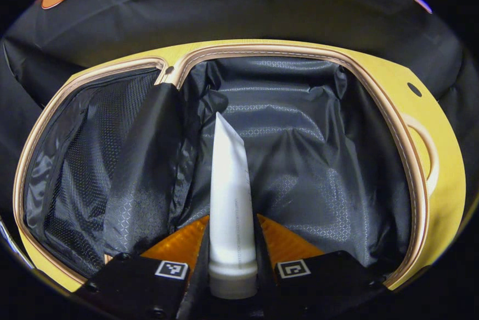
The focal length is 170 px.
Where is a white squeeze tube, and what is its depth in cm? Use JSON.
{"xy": [229, 202], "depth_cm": 12.0}
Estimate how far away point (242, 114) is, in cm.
19.2
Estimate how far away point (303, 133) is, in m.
0.182
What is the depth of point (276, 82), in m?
0.201
